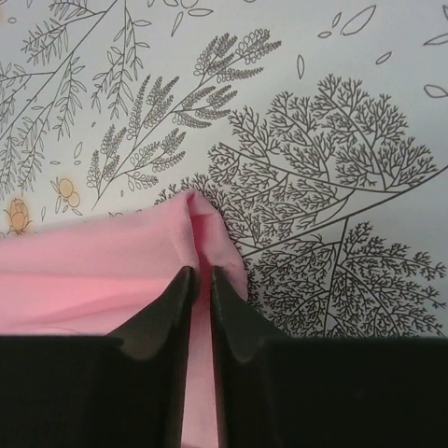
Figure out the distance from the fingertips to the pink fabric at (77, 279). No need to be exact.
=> about 8 centimetres
